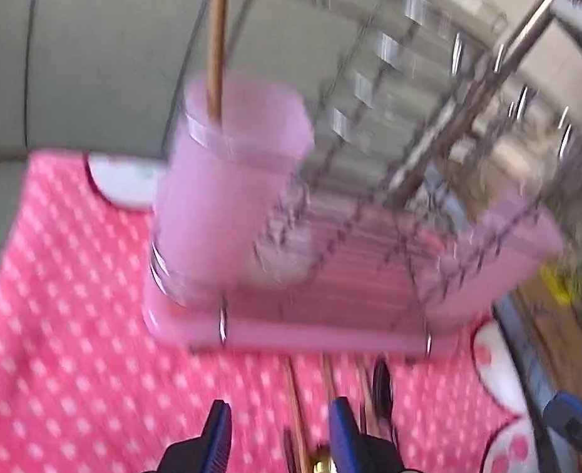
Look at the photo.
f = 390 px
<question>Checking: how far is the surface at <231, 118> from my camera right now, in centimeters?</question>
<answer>Depth: 16.0 cm.</answer>
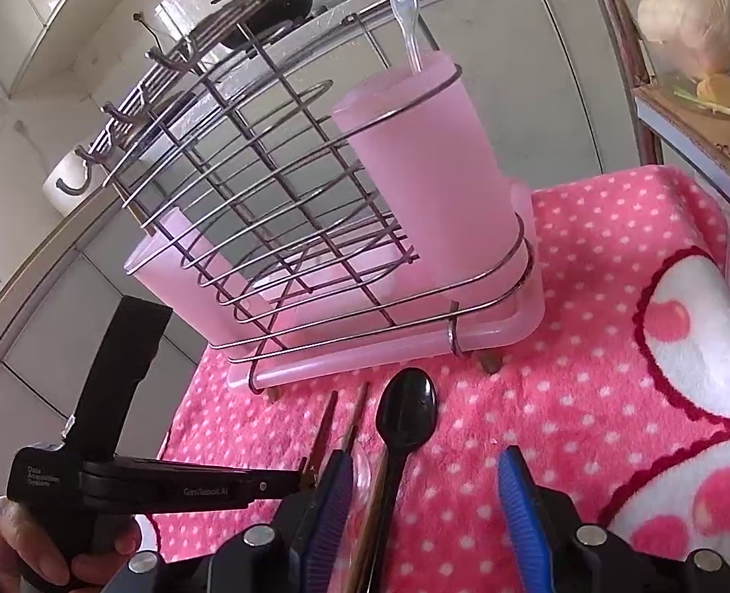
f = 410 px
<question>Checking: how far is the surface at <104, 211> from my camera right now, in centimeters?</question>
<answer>Depth: 95.1 cm.</answer>
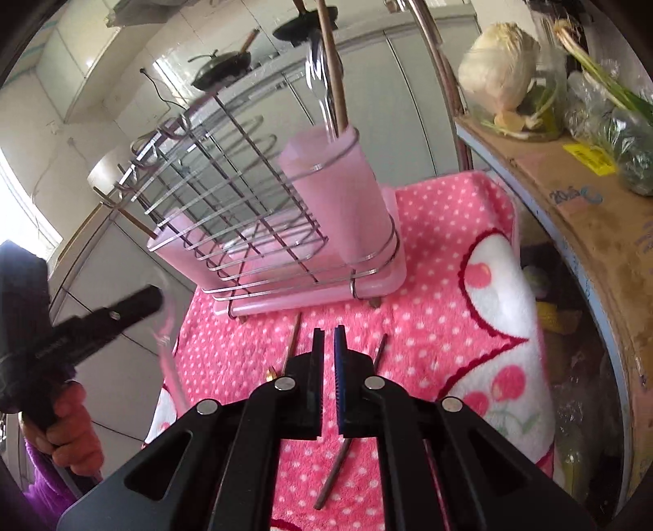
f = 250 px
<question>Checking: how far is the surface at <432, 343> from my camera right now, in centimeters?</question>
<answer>Depth: 20.2 cm.</answer>
